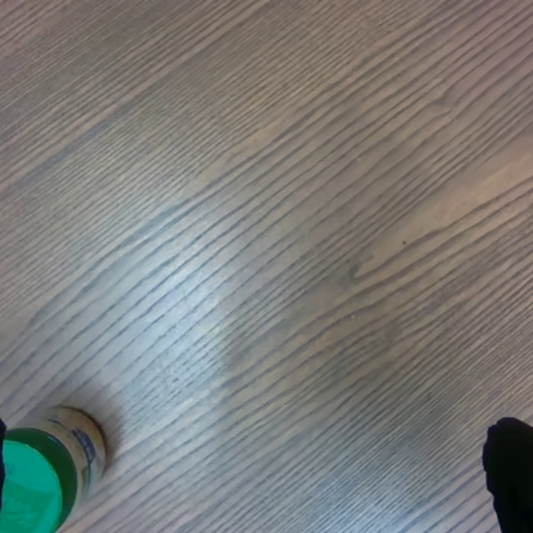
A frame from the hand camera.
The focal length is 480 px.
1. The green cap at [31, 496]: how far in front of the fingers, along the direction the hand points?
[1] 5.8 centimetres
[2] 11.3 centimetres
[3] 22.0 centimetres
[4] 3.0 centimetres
2
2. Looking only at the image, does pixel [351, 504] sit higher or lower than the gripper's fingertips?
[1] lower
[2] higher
1
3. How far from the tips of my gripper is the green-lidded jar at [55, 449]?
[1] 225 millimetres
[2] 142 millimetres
1
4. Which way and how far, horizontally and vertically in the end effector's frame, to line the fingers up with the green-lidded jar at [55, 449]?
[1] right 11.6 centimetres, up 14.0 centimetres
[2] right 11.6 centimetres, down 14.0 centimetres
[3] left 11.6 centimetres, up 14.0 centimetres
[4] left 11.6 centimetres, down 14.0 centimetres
4
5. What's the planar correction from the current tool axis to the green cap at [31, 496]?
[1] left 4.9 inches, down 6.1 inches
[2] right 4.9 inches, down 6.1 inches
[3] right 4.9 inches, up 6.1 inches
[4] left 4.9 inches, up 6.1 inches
1
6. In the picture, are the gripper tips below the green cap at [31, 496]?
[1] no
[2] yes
1
